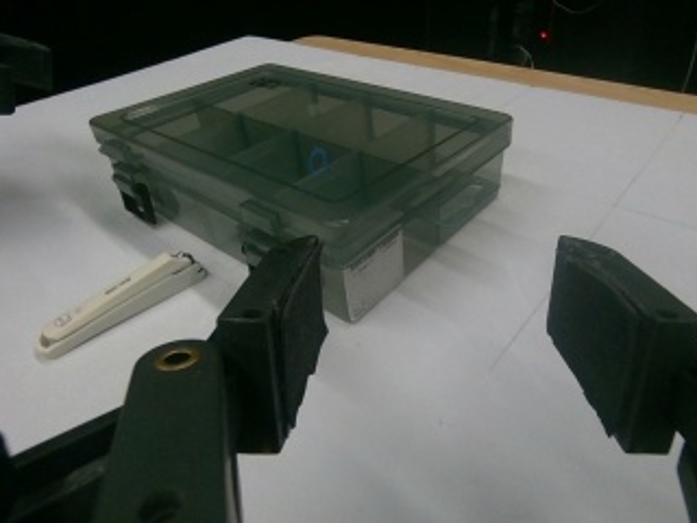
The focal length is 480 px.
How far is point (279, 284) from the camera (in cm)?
8.0
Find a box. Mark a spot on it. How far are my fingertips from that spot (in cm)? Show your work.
Where the fingertips would meet: at (437, 288), depth: about 11.2 cm
Box: at (277, 155), depth: about 25.4 cm
Forward = object depth - fingertip depth = 25.4 - 11.2 = 14.2 cm
Right of the fingertips: about -7.4 cm
Down from the fingertips: about -6.3 cm
Straight-line distance = sqrt(forward^2 + right^2 + down^2) = sqrt(14.2^2 + (-7.4)^2 + (-6.3)^2) = 17.2 cm
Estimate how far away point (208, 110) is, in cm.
29.0
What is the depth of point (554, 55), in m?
1.647
